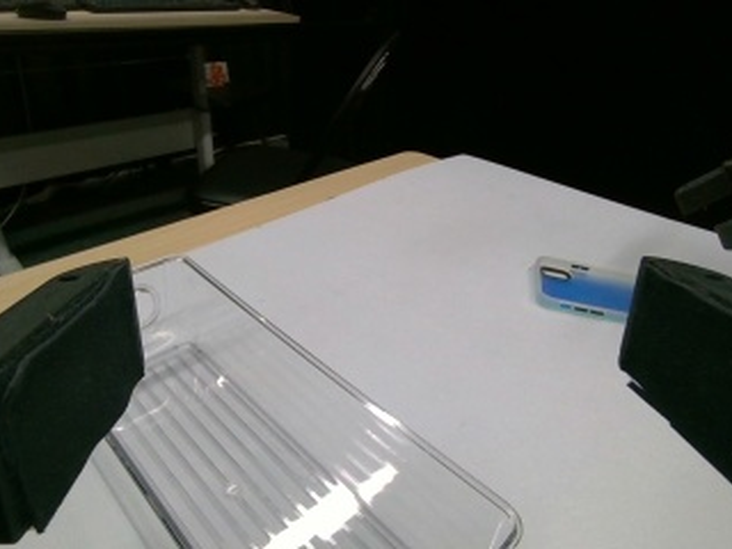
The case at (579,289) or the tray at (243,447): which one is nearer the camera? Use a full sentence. Of the tray at (243,447) and the case at (579,289), the one nearer the lens is the tray.
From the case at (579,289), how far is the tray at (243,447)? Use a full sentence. Between the case at (579,289) and the tray at (243,447), the distance is 13.2 inches.
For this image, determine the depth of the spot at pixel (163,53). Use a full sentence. The camera is separated from the spot at pixel (163,53) by 71.9 inches.
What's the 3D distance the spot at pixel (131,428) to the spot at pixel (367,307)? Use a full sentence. Between the spot at pixel (131,428) and the spot at pixel (367,307), the distance is 7.8 inches.
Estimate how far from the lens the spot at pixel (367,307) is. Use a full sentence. The spot at pixel (367,307) appears at a camera distance of 16.4 inches.
